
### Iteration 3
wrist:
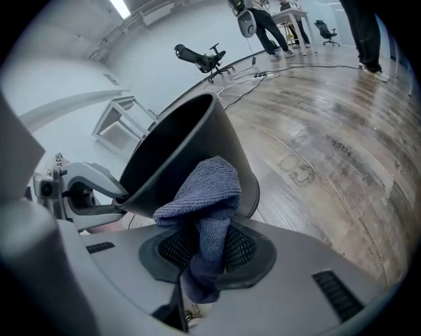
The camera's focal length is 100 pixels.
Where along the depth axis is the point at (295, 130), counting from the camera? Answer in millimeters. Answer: 279 mm.
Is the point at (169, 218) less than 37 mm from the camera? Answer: no
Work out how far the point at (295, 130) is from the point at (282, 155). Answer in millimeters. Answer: I get 127 mm.
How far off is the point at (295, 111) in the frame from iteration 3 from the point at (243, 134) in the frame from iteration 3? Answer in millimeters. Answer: I get 256 mm.
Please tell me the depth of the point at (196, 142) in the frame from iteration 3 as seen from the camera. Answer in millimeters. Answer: 97 mm, roughly.

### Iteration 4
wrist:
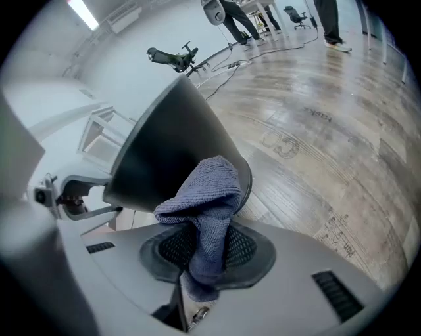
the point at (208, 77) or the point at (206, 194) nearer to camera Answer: The point at (206, 194) sits closer.

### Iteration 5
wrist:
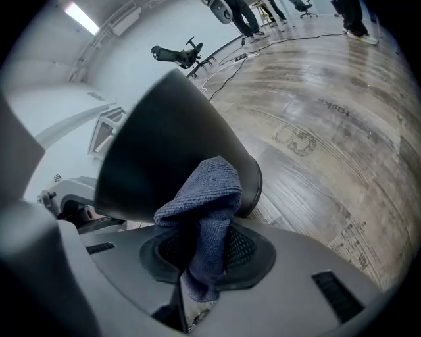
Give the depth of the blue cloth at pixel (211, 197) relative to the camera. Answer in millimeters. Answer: Roughly 67 mm from the viewpoint.
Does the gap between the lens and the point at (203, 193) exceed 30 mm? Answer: yes
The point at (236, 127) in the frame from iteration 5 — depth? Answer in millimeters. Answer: Roughly 343 mm from the viewpoint.
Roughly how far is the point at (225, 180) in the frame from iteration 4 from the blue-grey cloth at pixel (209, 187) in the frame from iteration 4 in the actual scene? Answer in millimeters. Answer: Estimated: 13 mm.
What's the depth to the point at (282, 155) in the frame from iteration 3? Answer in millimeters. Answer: I'd say 266 mm.
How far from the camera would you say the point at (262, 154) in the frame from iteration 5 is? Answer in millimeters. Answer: Roughly 244 mm from the viewpoint.
